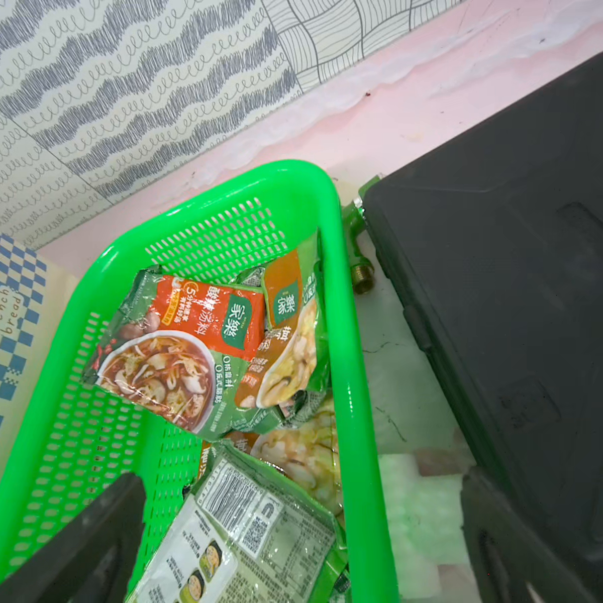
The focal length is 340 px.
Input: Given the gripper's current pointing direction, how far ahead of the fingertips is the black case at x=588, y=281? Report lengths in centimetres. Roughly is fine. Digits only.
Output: 9
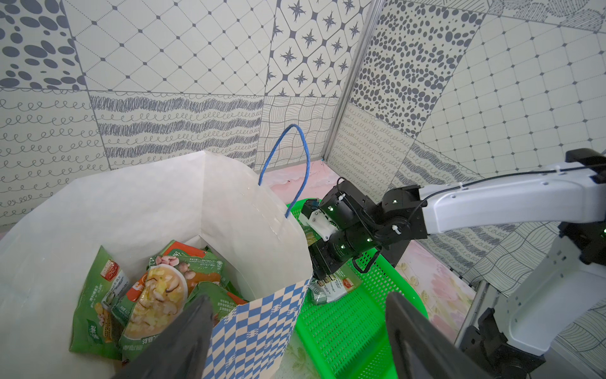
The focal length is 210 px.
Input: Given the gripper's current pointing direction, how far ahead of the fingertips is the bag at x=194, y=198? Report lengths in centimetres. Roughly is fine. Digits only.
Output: 27
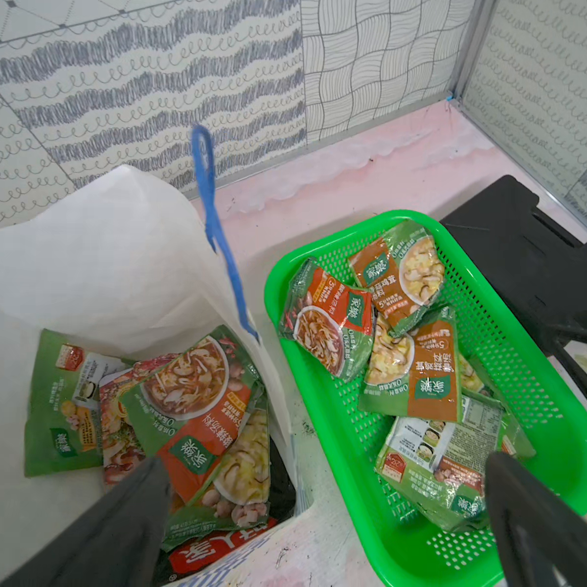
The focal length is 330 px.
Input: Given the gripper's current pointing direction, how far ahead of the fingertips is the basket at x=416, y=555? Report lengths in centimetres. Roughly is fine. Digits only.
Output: 12
